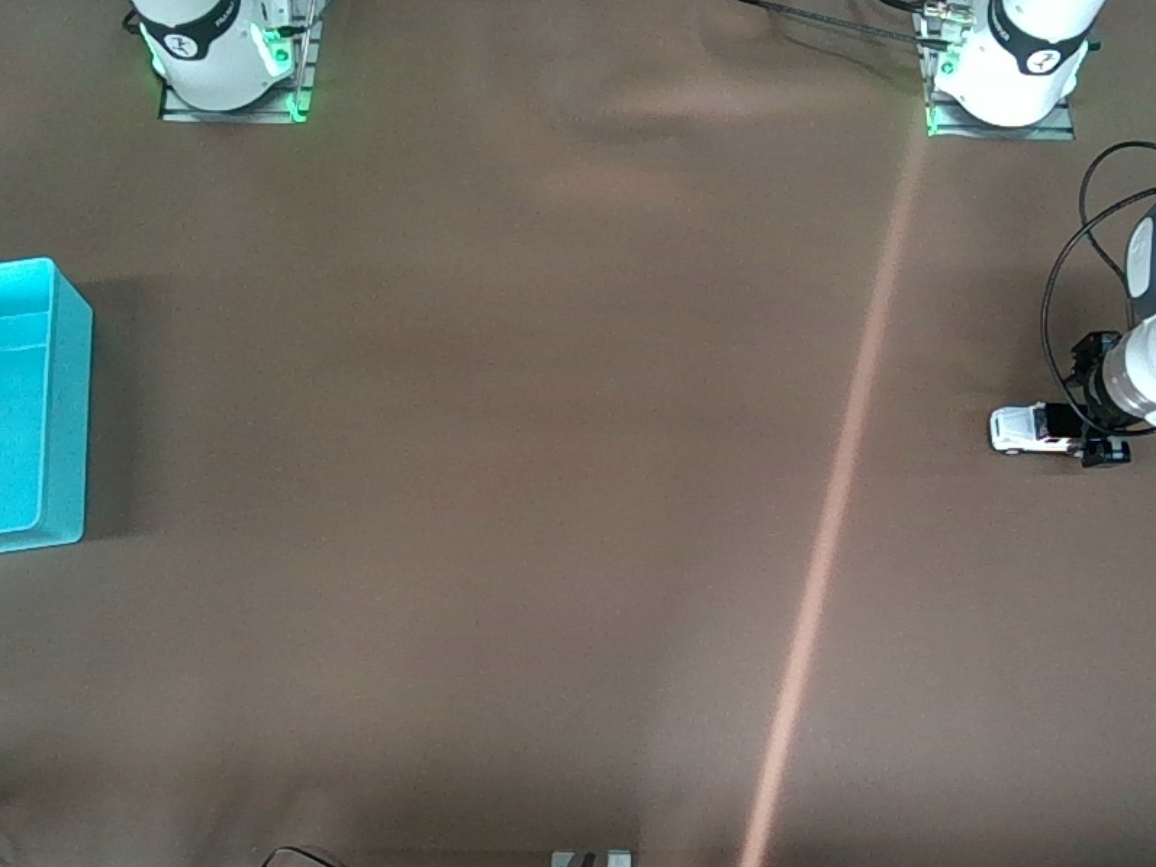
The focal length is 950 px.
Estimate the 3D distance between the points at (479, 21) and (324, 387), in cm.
55.8
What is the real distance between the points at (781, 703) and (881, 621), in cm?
14.4
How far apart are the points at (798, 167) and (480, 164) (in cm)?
41.3
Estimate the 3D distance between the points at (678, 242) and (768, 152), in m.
0.180
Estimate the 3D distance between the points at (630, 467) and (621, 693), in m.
0.256
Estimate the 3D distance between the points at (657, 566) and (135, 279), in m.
0.741
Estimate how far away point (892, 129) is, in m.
1.244
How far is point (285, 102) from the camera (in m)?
1.268
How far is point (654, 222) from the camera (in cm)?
120.0
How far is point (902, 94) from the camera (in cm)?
125.7
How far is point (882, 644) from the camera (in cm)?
103.3
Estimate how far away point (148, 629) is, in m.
1.039
